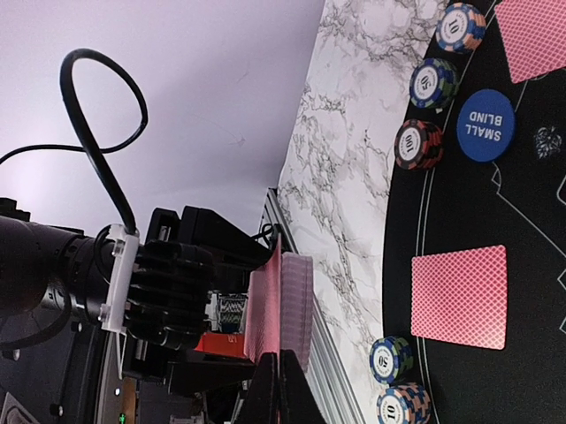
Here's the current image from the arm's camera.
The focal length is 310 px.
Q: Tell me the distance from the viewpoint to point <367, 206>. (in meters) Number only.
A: 0.30
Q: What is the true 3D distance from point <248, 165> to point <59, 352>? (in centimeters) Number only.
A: 479
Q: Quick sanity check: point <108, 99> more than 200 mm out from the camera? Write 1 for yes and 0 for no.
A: 1
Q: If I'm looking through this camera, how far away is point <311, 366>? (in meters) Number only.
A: 0.39
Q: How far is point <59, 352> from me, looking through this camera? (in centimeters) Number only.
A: 344
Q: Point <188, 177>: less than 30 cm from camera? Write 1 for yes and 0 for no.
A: 0
